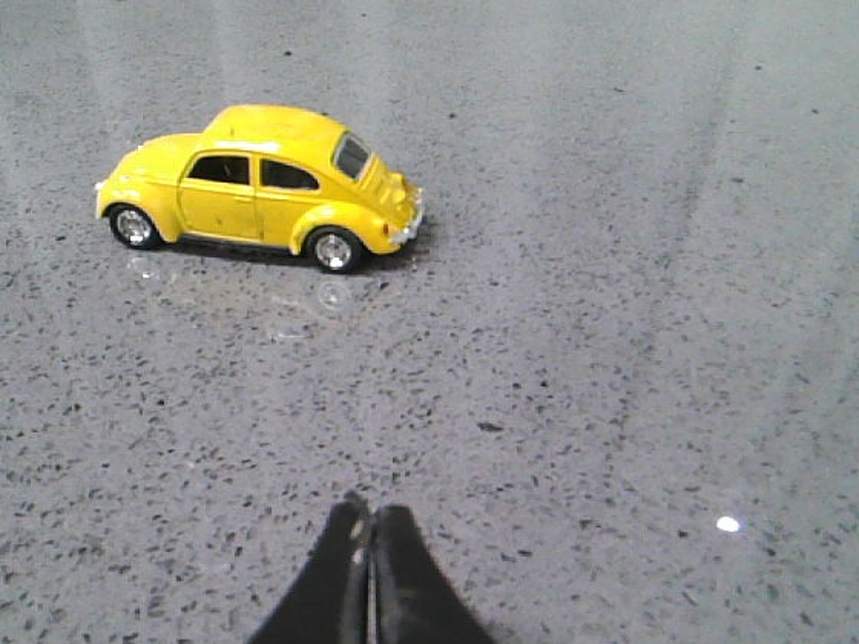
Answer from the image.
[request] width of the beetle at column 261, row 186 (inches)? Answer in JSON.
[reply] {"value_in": 1.8}
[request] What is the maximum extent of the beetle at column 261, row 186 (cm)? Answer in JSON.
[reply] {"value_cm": 10.5}
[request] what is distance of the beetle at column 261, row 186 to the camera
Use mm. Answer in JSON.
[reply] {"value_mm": 236}
